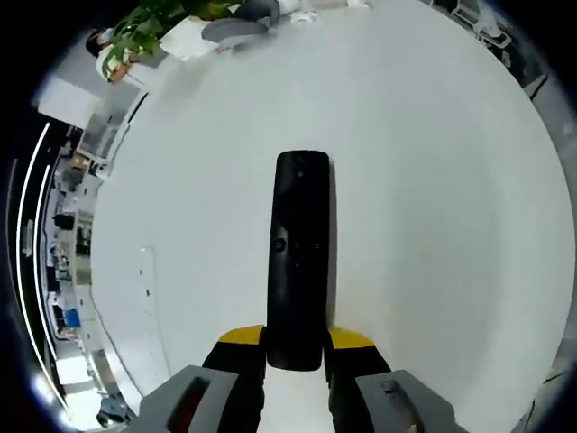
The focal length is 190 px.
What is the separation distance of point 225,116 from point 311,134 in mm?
113

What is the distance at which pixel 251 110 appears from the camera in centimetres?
16.6

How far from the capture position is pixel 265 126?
0.514 ft

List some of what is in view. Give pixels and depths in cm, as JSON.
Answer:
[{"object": "white worktop", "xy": [434, 180], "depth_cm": 10.9}, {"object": "black remote control", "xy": [298, 257], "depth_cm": 11.1}]

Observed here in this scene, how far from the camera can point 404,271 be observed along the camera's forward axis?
4.35 inches

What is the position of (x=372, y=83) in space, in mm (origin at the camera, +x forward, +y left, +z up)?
(129, -70, 141)

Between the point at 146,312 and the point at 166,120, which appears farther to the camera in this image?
the point at 166,120

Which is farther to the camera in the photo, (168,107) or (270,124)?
(168,107)

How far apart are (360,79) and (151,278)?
0.331 m

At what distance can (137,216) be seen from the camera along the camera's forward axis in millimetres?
219

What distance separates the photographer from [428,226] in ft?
0.354

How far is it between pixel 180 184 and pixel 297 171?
0.153 meters

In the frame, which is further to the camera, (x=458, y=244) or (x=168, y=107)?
(x=168, y=107)

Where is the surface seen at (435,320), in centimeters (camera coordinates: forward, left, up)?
(9.8, -9.6, -6.2)

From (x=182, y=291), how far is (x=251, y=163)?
0.486ft

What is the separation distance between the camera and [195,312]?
0.160 metres

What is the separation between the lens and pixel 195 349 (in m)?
0.157

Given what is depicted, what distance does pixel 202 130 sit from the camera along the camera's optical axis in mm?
187
